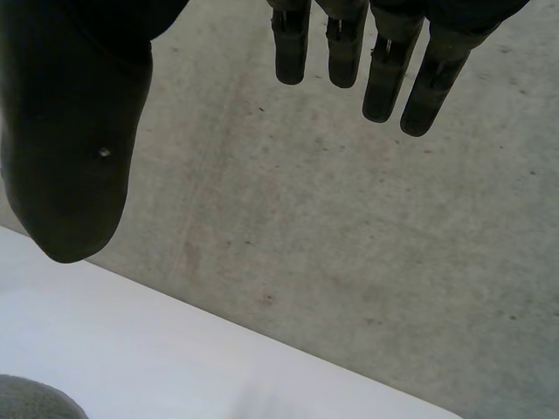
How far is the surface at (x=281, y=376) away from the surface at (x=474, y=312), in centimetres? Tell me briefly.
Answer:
The distance of the surface at (x=281, y=376) from the surface at (x=474, y=312) is about 37.2 cm.
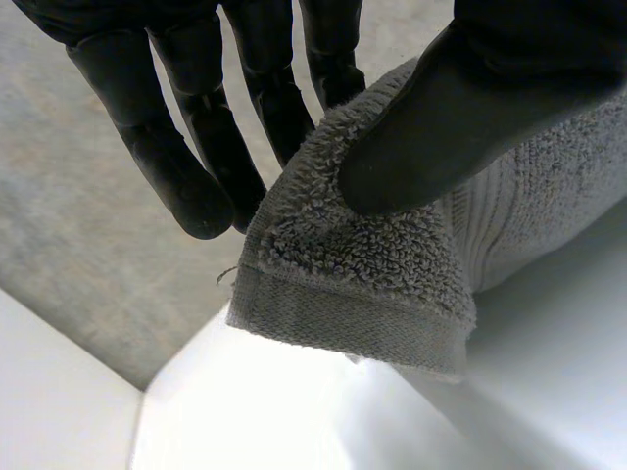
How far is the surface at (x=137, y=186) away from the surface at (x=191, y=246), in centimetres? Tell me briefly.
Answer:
The distance of the surface at (x=137, y=186) from the surface at (x=191, y=246) is about 13.8 cm.
